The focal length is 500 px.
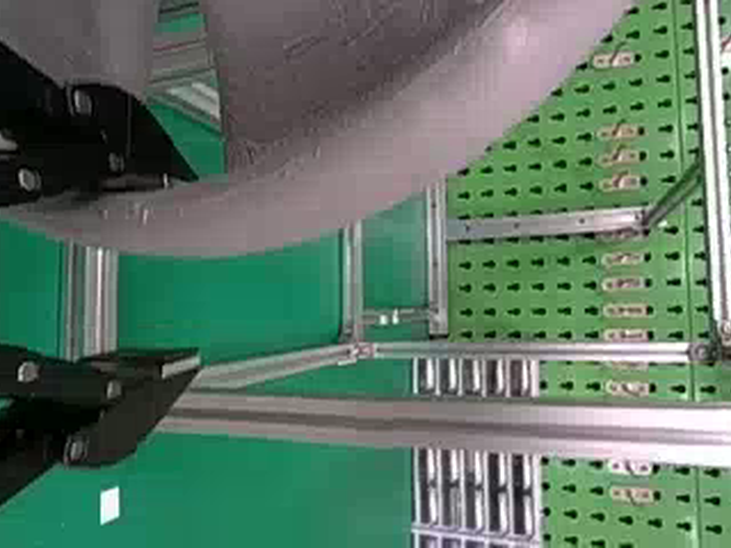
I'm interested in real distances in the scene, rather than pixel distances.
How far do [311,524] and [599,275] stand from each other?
0.711m

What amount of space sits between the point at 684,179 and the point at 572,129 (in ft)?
1.417

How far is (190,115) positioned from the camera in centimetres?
37.4

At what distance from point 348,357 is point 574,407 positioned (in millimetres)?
429

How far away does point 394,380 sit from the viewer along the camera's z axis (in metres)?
0.835

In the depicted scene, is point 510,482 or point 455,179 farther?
point 455,179

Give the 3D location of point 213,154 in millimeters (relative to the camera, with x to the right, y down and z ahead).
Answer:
(-122, -97, 410)

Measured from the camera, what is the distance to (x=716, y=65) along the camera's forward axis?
1.644 feet

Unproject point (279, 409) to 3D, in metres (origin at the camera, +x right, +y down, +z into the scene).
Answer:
(-0.039, 0.063, 0.232)

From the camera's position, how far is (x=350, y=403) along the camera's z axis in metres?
0.221

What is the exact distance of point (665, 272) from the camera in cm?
89.8

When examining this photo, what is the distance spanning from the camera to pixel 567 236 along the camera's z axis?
3.186 ft

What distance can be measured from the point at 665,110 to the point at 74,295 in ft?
3.391

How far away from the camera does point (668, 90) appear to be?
0.919 metres

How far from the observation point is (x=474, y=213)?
3.430ft

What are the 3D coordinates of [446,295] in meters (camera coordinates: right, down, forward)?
(0.173, 0.046, 1.037)

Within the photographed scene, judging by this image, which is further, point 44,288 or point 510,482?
point 510,482

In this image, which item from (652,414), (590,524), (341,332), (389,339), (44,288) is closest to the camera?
(652,414)

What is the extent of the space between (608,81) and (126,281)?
986mm

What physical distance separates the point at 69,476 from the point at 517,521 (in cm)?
75.3

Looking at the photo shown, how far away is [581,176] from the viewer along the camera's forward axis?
96.8 centimetres

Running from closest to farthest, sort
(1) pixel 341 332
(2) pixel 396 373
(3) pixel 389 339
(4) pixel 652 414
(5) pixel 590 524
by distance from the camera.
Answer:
(4) pixel 652 414 → (1) pixel 341 332 → (3) pixel 389 339 → (2) pixel 396 373 → (5) pixel 590 524
